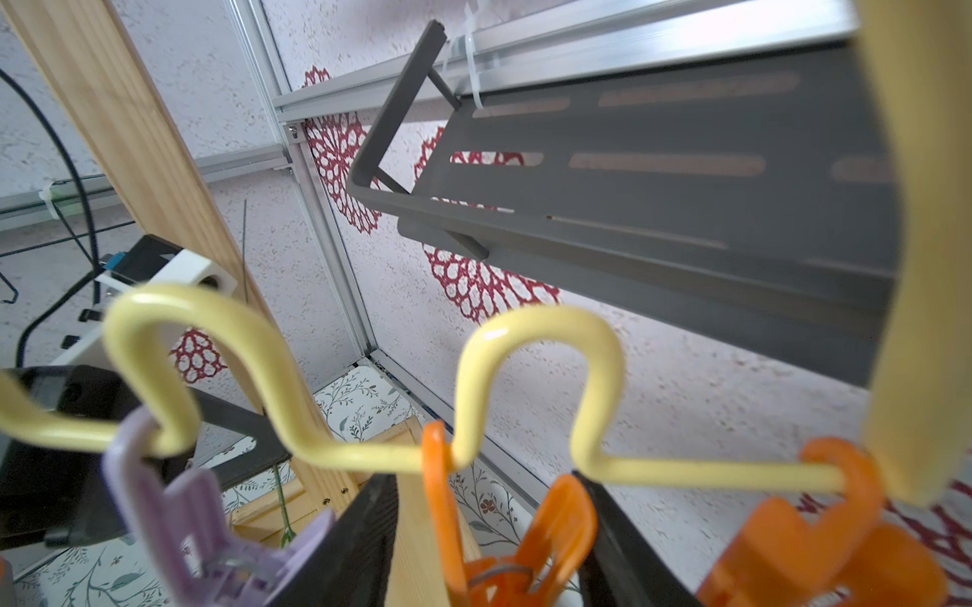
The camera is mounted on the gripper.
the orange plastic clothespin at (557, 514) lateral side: right
